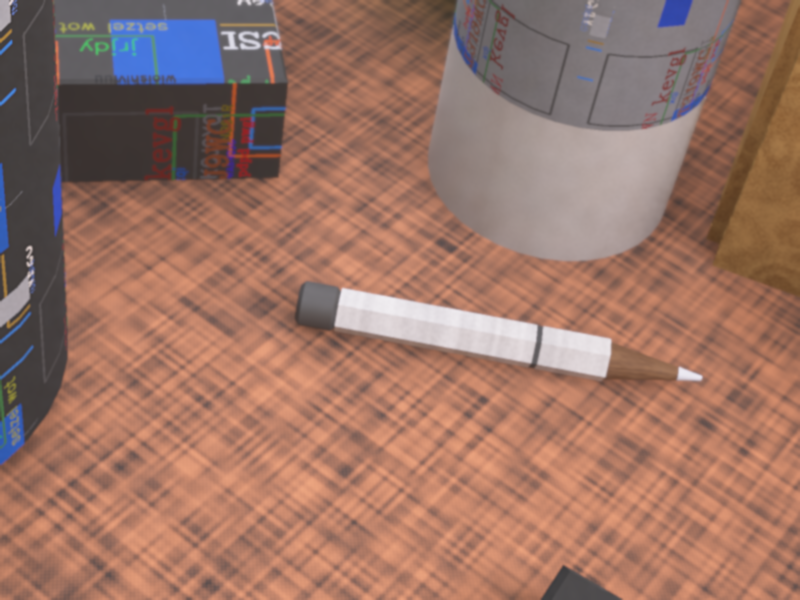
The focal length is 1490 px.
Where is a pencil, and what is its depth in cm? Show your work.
Position in the image: (476, 335)
Opposite edges: (297, 302), (701, 378)
Apparent size = √((701 - 297)² + (378 - 302)²) = 411 px
True size ≈ 8.8 cm
Distance from the camera = focal length · true size / apparent size = 1490 · 8.8 / 411 = 31.9 cm
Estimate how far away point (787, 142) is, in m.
0.32
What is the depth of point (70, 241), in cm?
33.0
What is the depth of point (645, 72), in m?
0.31
